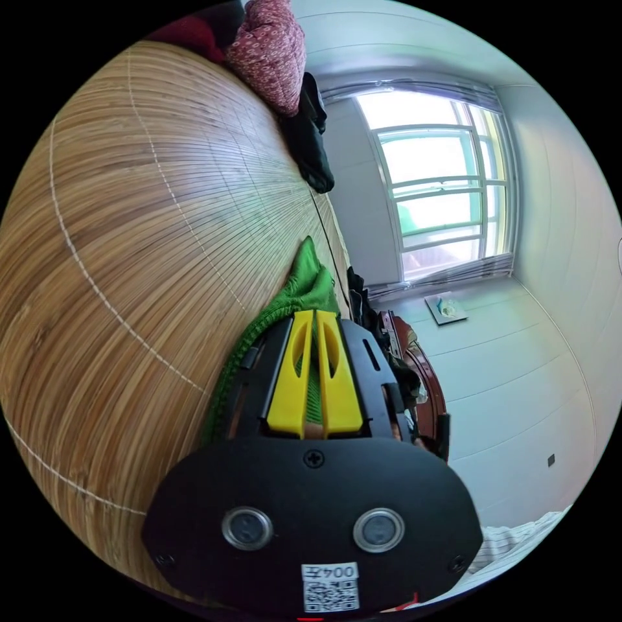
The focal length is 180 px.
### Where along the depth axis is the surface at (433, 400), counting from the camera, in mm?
1692 millimeters.

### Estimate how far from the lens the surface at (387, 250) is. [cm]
265.4 centimeters.

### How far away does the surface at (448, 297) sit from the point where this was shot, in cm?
271.1 centimeters.

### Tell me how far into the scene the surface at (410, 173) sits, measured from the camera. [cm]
188.8 centimeters.

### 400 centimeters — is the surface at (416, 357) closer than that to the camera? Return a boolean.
True

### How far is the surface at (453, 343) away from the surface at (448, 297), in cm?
98.9 centimeters.

